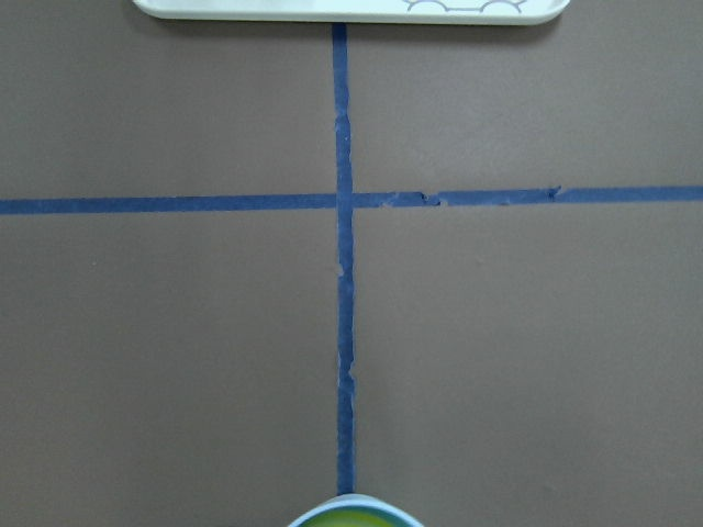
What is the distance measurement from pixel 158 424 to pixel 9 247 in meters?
0.144

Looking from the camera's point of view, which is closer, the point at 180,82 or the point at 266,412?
the point at 266,412

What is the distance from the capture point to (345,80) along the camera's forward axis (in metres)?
0.338

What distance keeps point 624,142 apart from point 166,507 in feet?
1.138

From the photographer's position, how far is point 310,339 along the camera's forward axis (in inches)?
11.48

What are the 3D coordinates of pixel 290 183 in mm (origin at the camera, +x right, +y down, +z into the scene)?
(-39, -49, 318)

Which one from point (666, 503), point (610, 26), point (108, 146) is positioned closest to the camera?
point (666, 503)

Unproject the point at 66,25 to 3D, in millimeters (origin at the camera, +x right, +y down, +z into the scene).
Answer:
(-199, -164, 351)

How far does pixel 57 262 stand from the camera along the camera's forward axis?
0.305m

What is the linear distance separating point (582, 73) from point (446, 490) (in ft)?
0.910

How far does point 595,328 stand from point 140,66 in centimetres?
33.4

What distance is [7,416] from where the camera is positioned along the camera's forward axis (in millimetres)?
281

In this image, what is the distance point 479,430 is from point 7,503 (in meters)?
0.256

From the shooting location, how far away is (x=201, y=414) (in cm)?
28.1

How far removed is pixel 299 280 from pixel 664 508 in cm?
23.2

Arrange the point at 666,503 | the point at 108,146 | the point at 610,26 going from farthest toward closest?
the point at 610,26, the point at 108,146, the point at 666,503

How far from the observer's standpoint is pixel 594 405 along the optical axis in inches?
11.07

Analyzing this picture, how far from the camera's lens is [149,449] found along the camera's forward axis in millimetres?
276

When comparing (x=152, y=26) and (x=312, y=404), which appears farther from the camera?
(x=152, y=26)

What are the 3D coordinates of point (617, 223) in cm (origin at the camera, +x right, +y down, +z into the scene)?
(16.2, -2.3, 31.0)

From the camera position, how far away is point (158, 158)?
323mm

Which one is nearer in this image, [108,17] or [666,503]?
[666,503]

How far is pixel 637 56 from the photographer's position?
1.125 feet
